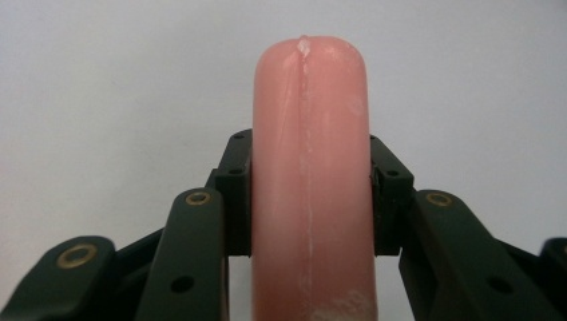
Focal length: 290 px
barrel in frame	No
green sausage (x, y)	No green sausage visible
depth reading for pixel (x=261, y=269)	78 millimetres
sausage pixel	(x=309, y=174)
